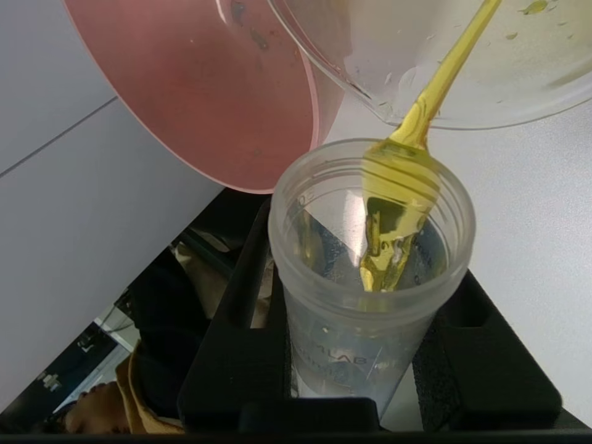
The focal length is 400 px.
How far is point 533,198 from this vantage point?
21.4 cm

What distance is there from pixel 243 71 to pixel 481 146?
0.146 meters

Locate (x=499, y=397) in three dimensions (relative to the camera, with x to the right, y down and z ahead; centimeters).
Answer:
(3.3, 2.9, 6.4)

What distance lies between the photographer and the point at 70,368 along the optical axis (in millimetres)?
2928

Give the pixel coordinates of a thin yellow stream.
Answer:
[449,68]

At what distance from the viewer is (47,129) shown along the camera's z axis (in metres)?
0.325

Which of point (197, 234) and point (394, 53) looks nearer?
point (394, 53)

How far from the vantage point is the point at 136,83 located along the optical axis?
23.1 centimetres

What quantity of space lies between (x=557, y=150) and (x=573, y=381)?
0.717 ft

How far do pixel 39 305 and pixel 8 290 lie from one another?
0.071m

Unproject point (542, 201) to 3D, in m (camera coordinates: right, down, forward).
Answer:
(0.135, -0.011, 0.211)

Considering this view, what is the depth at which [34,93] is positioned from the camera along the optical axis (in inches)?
11.59

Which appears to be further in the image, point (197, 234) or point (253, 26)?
point (197, 234)

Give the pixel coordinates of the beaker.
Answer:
(536, 81)

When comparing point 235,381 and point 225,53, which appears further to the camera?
point 225,53

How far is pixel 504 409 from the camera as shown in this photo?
0.205 feet

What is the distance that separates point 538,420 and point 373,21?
7.63 inches

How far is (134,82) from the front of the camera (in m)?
0.231

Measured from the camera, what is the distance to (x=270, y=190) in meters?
0.207
